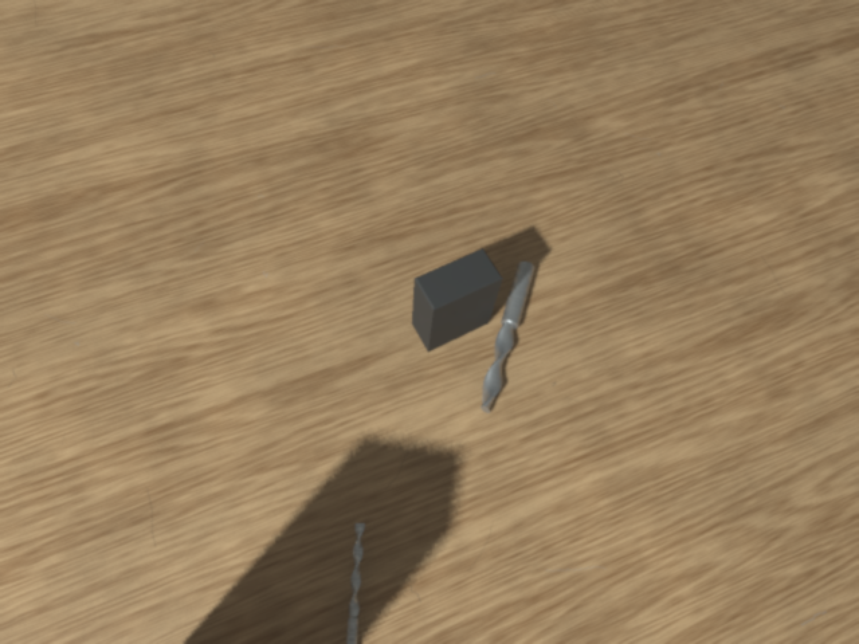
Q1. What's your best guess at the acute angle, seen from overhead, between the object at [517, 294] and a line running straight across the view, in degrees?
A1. 73

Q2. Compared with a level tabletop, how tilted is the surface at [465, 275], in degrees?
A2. 0

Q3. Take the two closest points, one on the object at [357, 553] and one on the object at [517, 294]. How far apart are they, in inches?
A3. 3

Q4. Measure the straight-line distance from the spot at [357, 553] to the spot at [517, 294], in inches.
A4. 6

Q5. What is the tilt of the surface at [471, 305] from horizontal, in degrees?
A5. 90

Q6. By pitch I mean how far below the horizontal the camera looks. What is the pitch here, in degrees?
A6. 65

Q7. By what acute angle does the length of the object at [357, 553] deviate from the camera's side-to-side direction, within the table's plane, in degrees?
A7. 89

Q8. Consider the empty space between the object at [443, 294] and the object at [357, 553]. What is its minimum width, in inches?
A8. 4

